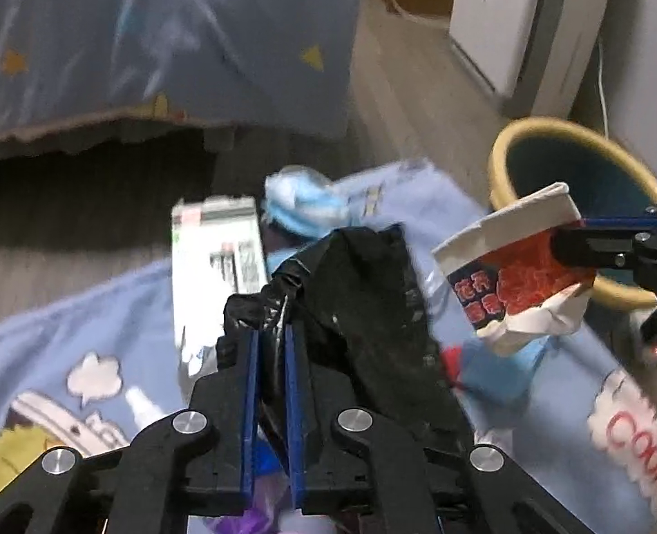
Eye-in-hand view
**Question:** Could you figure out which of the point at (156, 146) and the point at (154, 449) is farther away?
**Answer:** The point at (156, 146)

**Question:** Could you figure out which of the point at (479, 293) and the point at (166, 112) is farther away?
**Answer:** The point at (166, 112)

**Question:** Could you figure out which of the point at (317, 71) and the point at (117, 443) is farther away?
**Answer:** The point at (317, 71)

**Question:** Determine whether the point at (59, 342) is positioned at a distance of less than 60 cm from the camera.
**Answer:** Yes

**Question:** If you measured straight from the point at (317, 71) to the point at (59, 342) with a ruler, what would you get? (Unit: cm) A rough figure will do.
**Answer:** Approximately 42 cm

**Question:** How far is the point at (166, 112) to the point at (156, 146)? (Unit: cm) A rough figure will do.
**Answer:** Approximately 32 cm

